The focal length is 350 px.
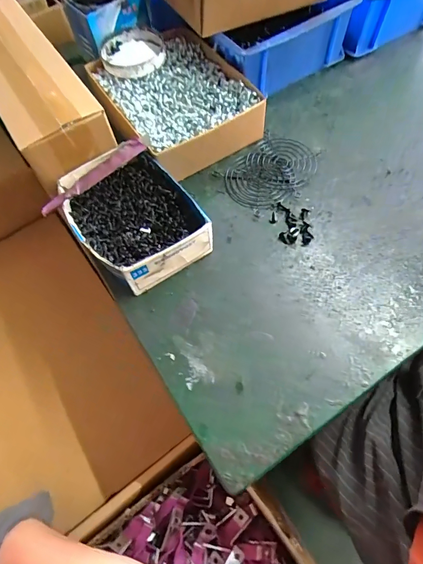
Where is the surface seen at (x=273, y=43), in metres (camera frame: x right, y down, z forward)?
(0.077, -0.294, 0.427)

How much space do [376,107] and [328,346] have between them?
367 mm

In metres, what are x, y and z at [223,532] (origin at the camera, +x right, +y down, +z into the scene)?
(0.016, 0.327, 0.451)

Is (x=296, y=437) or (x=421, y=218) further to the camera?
(x=421, y=218)

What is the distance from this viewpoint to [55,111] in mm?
367

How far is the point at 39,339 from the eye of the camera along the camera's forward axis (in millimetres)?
573

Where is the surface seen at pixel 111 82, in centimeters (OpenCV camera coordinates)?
(-13.1, -26.0, 45.2)

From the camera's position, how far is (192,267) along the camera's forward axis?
388 mm

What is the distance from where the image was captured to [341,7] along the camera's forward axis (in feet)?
1.462

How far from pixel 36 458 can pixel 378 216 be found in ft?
1.889

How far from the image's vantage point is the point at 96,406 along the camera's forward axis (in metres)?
0.550

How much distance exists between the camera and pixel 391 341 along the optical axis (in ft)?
1.110

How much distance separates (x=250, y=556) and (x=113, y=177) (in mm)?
494

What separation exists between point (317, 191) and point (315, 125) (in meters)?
0.112

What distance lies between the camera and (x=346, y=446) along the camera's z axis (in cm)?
41.5

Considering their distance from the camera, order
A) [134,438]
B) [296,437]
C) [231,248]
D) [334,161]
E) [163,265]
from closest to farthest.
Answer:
1. [296,437]
2. [163,265]
3. [231,248]
4. [334,161]
5. [134,438]

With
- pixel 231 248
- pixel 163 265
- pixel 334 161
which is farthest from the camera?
pixel 334 161

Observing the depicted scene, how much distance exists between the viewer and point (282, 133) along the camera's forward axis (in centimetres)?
47.0

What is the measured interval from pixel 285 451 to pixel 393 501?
5.30 inches

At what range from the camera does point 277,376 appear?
1.078ft

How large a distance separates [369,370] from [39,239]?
1.883ft

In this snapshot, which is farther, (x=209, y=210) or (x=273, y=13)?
(x=273, y=13)

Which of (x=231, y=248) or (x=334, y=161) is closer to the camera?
(x=231, y=248)
